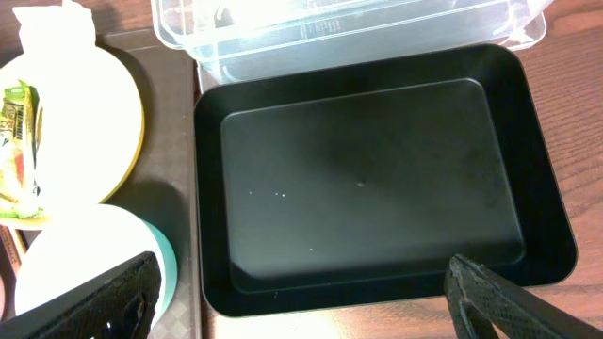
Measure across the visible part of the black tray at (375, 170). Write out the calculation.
Real span ≈ 26.9 cm
Edges: (199, 198), (549, 161)
Span in the image = √((549 - 199)² + (198 - 161)²) = 352 px
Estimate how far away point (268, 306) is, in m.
0.235
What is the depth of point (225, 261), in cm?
26.6
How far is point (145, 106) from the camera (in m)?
0.307
